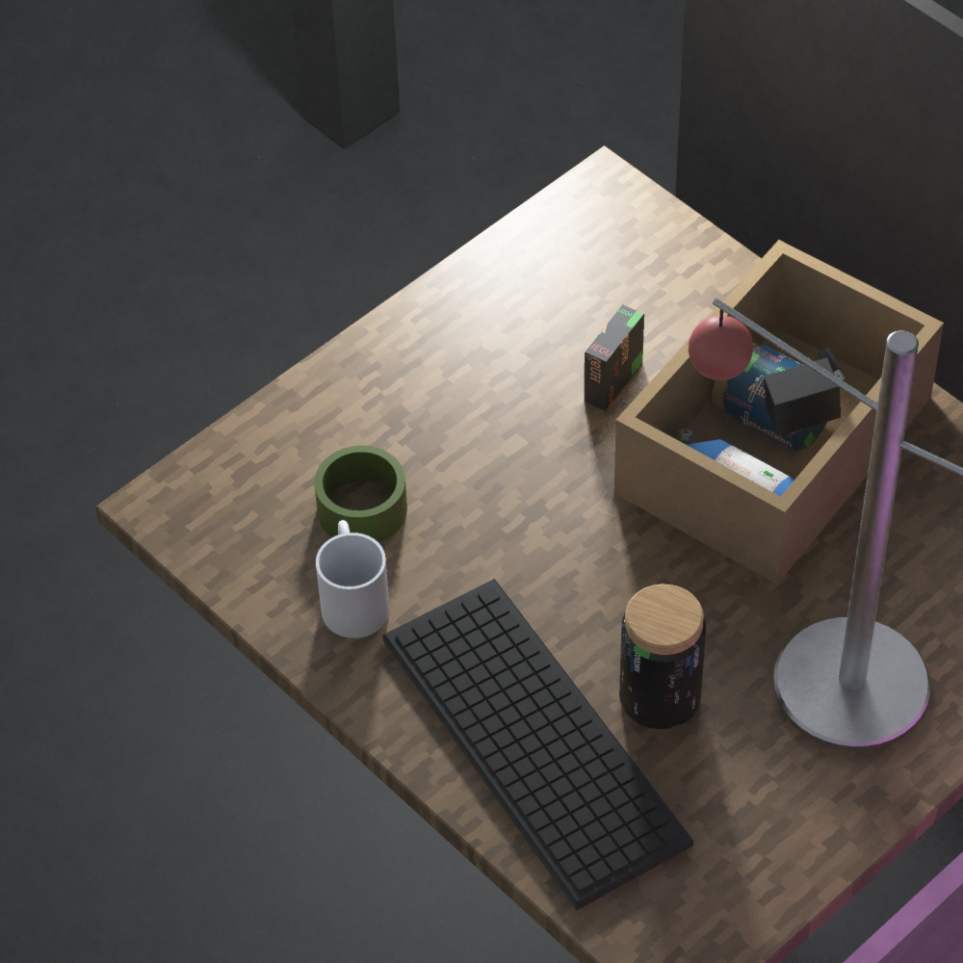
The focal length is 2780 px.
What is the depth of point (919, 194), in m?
3.02
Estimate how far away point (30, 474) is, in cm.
392.2
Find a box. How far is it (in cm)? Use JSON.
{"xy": [801, 398], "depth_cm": 276.9}
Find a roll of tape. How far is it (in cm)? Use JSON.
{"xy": [358, 470], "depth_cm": 287.5}
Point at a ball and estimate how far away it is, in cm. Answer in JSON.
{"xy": [720, 348], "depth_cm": 243.7}
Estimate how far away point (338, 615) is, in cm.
274.2
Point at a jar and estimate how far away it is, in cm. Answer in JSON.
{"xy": [662, 657], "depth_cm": 259.5}
